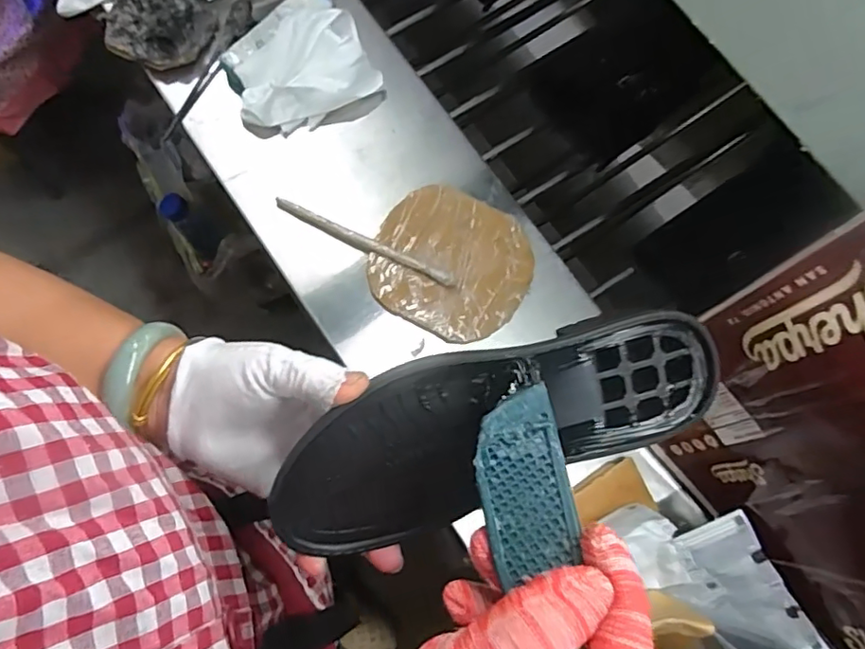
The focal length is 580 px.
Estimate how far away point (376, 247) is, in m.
0.565
